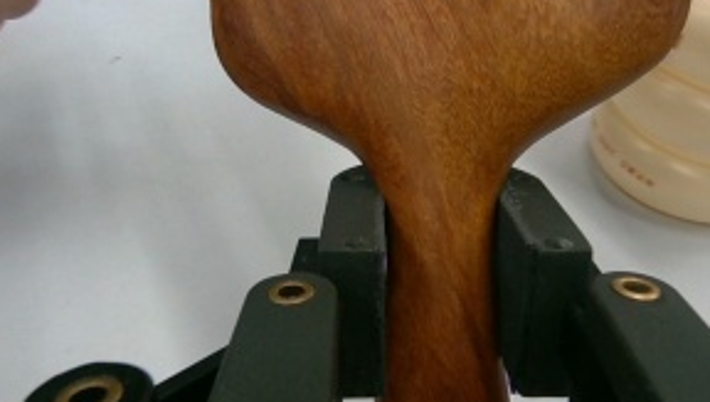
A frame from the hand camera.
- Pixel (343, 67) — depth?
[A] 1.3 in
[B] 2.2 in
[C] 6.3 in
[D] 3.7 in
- D
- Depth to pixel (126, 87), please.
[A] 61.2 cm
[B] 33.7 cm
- B
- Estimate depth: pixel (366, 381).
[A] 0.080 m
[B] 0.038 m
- A
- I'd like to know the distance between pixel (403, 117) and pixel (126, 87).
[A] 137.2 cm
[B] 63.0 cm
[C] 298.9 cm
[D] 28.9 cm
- D
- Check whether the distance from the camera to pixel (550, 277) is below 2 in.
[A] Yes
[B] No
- B
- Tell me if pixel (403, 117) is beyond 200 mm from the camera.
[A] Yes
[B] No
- B
